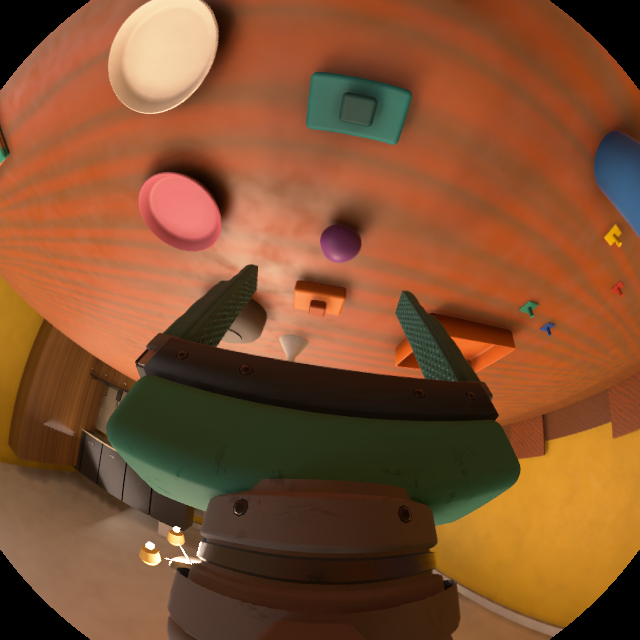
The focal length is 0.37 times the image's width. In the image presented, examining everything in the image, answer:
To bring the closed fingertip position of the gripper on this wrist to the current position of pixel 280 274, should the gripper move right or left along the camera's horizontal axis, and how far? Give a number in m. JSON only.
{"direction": "left", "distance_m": 0.056}

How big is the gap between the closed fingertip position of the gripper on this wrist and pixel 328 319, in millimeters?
151

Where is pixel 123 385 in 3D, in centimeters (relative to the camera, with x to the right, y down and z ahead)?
(-313.1, 104.4, 276.7)

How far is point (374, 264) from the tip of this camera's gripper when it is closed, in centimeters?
7.1

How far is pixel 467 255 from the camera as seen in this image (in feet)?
0.684

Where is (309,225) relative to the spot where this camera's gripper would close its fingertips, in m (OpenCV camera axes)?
(-0.018, -0.062, 0.005)

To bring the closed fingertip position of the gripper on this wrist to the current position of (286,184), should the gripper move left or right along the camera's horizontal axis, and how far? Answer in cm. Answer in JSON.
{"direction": "left", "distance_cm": 3.6}

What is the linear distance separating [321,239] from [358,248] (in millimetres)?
33

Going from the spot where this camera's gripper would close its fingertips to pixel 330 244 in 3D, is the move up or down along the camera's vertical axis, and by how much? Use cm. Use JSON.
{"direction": "up", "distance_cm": 3.6}

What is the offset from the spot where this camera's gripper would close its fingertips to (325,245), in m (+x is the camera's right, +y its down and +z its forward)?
(-0.003, -0.037, -0.010)

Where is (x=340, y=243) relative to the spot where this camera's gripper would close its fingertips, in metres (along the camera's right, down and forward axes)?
(0.009, -0.037, -0.015)

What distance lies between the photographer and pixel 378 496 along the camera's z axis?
1.50 inches

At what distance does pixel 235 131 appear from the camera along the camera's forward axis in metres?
0.133

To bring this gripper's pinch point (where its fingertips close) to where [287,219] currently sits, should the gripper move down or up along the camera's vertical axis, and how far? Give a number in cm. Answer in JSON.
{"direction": "up", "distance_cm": 6.7}

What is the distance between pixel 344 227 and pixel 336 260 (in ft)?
0.099

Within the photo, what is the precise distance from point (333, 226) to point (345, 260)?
1.25 inches

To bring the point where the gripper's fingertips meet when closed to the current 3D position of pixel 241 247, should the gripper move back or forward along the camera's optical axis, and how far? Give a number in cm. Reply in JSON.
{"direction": "forward", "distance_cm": 3.8}

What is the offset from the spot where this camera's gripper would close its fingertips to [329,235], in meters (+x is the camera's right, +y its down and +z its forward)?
(0.000, -0.044, -0.014)

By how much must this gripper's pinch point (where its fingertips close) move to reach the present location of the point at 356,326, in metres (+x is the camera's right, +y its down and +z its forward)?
(0.048, 0.037, 0.156)

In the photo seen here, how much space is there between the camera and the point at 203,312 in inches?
4.59
